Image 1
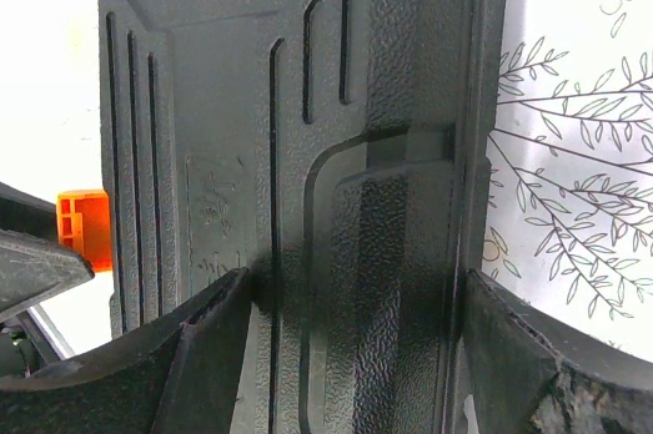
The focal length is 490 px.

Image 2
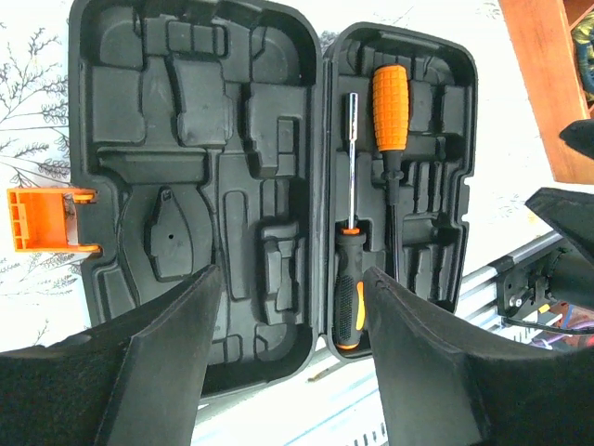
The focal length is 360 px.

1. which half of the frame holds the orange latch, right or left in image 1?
left
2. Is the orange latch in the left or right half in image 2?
left
